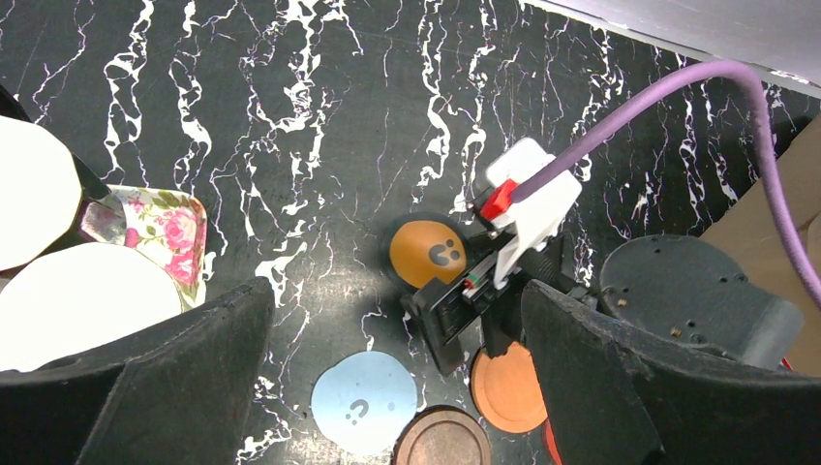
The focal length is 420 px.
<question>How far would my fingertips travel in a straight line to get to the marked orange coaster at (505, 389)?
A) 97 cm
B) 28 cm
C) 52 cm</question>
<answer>B</answer>
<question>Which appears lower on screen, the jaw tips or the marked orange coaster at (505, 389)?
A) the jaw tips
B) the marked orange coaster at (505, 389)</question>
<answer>B</answer>
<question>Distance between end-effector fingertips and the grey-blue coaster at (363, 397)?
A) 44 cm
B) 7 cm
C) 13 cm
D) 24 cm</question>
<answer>D</answer>
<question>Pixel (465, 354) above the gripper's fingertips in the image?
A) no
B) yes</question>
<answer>A</answer>
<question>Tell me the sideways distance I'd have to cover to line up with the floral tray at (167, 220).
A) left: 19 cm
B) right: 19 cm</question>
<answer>A</answer>
